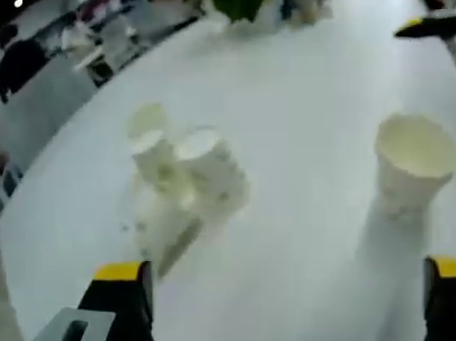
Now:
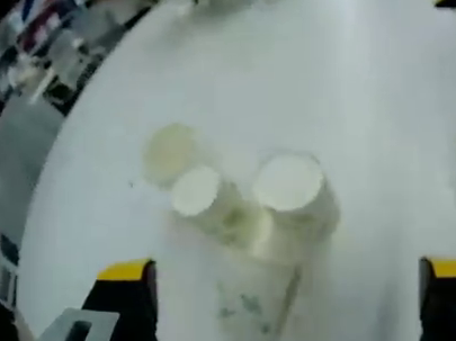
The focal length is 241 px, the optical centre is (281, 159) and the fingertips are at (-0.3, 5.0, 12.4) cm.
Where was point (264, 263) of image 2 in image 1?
[176, 209]
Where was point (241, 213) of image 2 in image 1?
[172, 170]
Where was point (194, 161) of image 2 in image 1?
[155, 125]
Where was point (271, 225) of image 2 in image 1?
[194, 190]
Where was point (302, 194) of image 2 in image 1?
[199, 152]
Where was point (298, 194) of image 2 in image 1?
[197, 152]
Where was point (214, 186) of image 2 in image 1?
[156, 139]
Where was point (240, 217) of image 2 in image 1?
[171, 174]
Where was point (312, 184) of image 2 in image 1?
[208, 147]
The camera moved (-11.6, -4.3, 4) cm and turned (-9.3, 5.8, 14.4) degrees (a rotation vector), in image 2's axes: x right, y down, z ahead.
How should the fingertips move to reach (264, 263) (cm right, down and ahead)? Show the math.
Match in image 1: (176, 209)
Lens distortion: too large to triangulate
Estimated depth ≈ 19.0 cm
Right of the camera ≈ -1.4 cm
Down from the camera ≈ 8.8 cm
Offset = (right, down, depth) - fingertips = (-1.4, 8.8, 19.0) - (-0.3, 5.0, 12.4) = (-1.1, 3.8, 6.6) cm
If I closed now, would that point be between the fingertips? no
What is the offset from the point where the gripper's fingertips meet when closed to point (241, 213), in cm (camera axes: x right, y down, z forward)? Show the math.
Match in image 1: (172, 170)
Lens distortion: too large to triangulate
Estimated depth ≈ 21.6 cm
Right of the camera = (x - centre x) · depth / focal length = (241 - 281) · 21.6 / 241 = -3.6 cm
Down from the camera = (y - centre y) · depth / focal length = (213 - 159) · 21.6 / 241 = 4.8 cm
Offset = (right, down, depth) - fingertips = (-3.6, 4.8, 21.6) - (-0.3, 5.0, 12.4) = (-3.3, -0.2, 9.2) cm
If I closed now, would that point be between the fingertips? no
